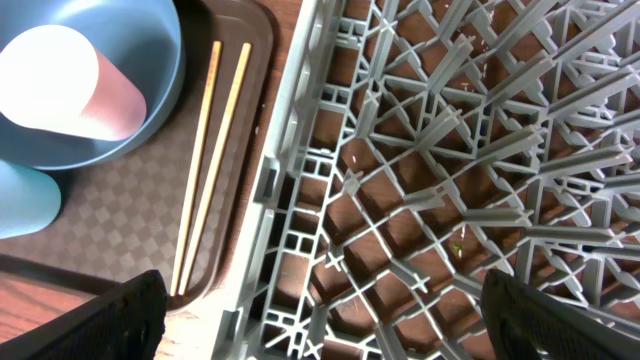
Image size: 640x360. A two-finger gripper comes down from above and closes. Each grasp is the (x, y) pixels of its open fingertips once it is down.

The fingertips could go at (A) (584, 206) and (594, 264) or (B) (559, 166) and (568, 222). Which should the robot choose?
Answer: A

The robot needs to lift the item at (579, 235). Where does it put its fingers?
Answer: [[579, 217], [581, 254]]

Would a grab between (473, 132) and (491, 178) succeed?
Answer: No

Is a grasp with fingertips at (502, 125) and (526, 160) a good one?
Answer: Yes

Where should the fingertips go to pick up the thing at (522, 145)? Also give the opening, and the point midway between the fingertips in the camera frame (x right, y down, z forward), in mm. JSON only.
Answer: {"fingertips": [[501, 121], [522, 166]], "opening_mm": 35, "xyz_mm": [138, -25, 228]}

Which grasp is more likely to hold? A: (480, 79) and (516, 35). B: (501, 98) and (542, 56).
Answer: B

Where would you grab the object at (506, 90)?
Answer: [[495, 78], [550, 78]]

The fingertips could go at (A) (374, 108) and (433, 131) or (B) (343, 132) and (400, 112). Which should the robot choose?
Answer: B

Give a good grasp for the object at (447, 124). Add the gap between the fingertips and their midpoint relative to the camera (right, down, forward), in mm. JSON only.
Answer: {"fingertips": [[351, 107], [456, 133]], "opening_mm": 77, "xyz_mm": [62, -42, 234]}

